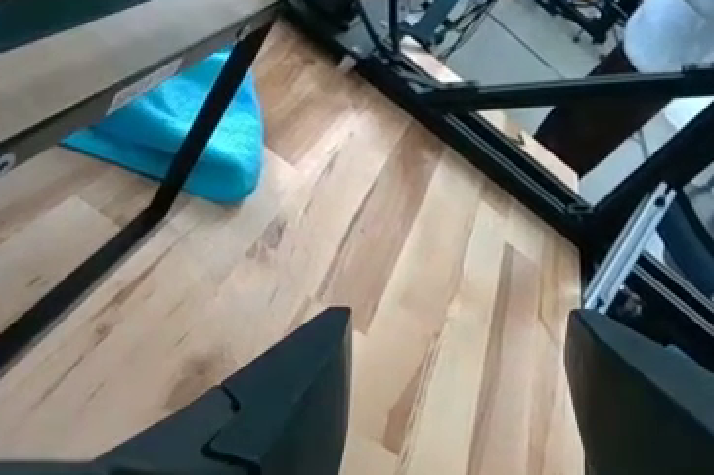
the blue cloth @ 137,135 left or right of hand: Left
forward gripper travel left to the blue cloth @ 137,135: 26.5 centimetres
